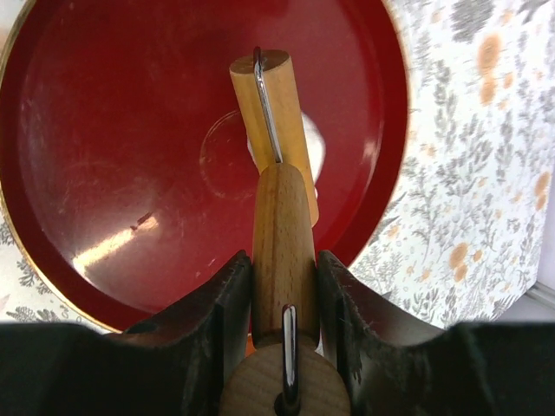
Query: Could you estimate how far the plate near (106, 130) is from the camera in metres?
Result: Approx. 0.230 m.
Query: What's the as-the-crow-flies distance from pixel (403, 131) to the plate near (106, 130) in metres?
Result: Approx. 0.237 m.
Query: What's the z-distance of pixel (347, 57) from the camera in metres?
Result: Approx. 0.301 m.
Query: Please estimate how far pixel (439, 38) lies from pixel (368, 102). In metres, please.
Result: Approx. 0.101 m.
Query: Does pixel (338, 165) appear deeper in the image than pixel (168, 31)?
Result: Yes.
Query: Which lies at the greater depth: pixel (464, 243) or pixel (403, 131)?
Result: Pixel (464, 243).
Query: So how far is pixel (338, 165) from pixel (464, 243) in metres?
Result: Approx. 0.287 m.
Query: Depth estimate for pixel (439, 38), please. In metres, please.
Result: Approx. 0.349 m.
